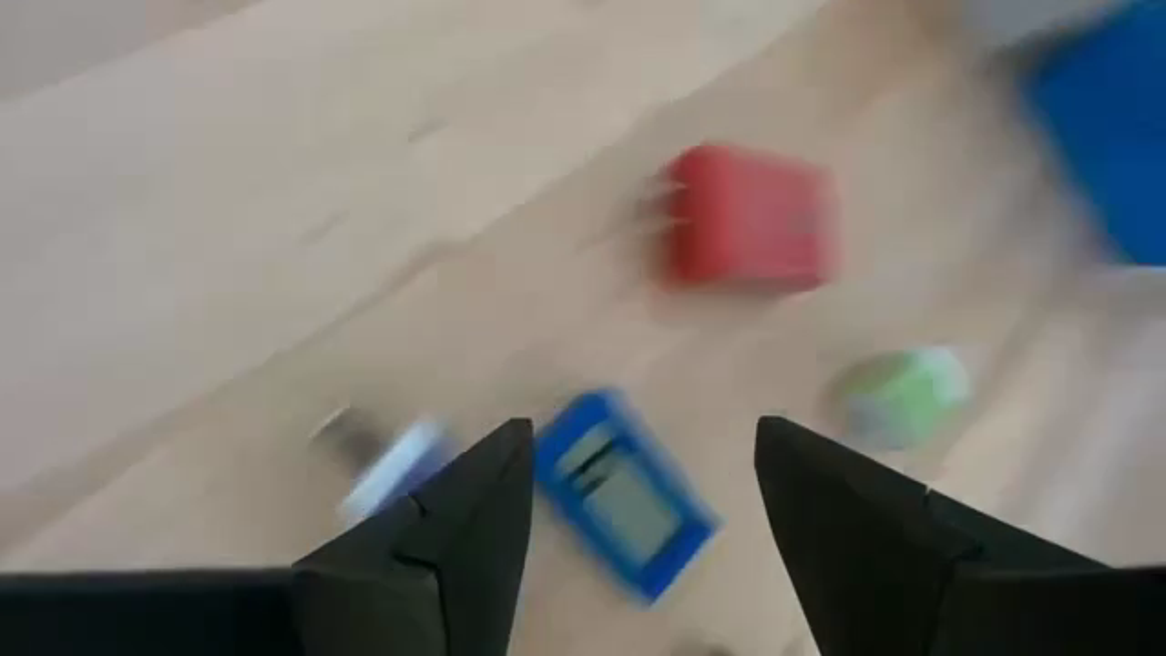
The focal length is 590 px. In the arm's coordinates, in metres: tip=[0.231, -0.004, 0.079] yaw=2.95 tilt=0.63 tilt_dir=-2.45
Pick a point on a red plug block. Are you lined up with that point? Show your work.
Red plug block: at (747, 203)
Where the gripper would land if lowered vertically: (499, 425)
Gap right in the image ≈ 0.083 m
Gap up in the image ≈ 0.078 m
Image right, in the arm's axes = (cos(yaw), sin(yaw)) = (cos(2.95), sin(2.95)) = (-0.982, 0.190)
Image up, in the arm's axes = (-sin(yaw), cos(yaw)) = (-0.190, -0.982)
Move = gap right × image right + gap up × image up = 0.083 × (-0.982, 0.190) + 0.078 × (-0.190, -0.982) = (-0.096, -0.061) m
Target = tip + move = (0.231, -0.004) + (-0.096, -0.061) = (0.135, -0.065) m
Length of the move = √((-0.096)² + (-0.061)²) = 0.114 m
Lined up (within 0.02 m)? 0.114 ≥ 0.02, so no
